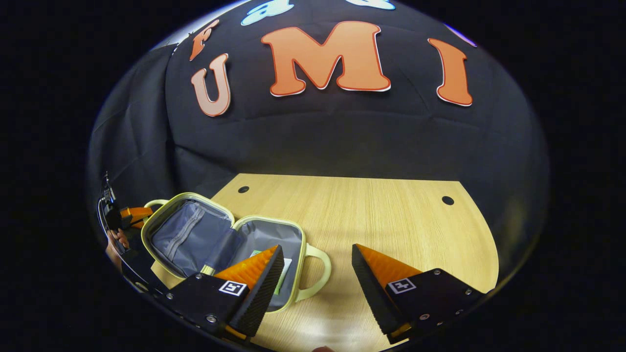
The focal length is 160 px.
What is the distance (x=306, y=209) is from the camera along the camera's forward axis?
50.3 cm

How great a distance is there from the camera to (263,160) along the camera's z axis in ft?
2.10

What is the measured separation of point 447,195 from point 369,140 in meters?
0.39

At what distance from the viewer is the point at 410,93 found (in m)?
0.31

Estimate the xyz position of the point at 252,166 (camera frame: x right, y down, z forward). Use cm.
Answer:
(-26.1, -12.5, 67.7)

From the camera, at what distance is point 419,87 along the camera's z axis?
0.29 meters

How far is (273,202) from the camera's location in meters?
0.55

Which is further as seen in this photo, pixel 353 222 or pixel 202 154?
pixel 202 154

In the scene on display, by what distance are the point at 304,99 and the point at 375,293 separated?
512 mm

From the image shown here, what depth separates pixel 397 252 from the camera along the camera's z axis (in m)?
0.34

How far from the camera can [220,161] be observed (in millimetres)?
680

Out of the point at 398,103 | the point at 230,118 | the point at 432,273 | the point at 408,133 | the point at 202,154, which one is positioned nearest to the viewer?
the point at 432,273

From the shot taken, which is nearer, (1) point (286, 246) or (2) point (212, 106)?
(1) point (286, 246)

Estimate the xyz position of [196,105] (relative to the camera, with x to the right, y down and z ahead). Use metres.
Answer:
(-0.489, -0.412, 0.462)

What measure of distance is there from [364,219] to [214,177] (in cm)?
74.5

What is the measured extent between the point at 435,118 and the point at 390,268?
51.8cm

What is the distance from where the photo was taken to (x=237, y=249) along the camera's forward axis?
346 millimetres

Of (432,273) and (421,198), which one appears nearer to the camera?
(432,273)

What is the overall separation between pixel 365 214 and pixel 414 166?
292 millimetres

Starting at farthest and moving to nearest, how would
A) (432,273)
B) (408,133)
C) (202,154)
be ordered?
(202,154)
(408,133)
(432,273)

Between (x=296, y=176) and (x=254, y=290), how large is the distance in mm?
617

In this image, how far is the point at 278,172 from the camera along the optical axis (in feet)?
2.23

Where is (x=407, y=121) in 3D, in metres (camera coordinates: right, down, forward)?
(0.289, -0.237, 0.386)
